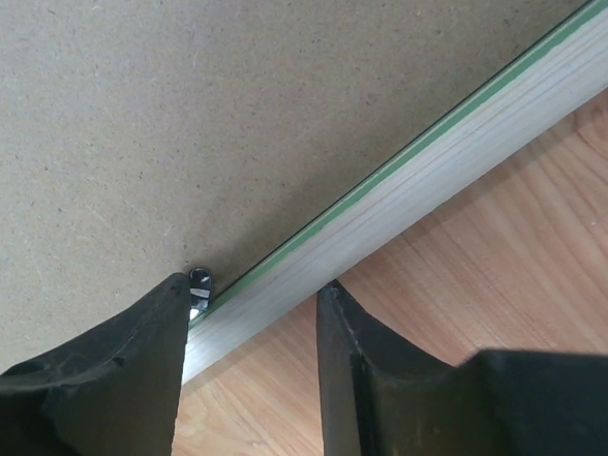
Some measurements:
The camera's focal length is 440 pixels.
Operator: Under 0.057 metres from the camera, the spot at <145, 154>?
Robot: No
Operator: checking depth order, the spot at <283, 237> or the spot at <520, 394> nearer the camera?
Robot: spot at <520, 394>
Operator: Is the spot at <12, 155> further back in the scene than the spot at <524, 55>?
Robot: Yes
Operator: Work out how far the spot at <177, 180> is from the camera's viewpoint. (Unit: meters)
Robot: 0.134
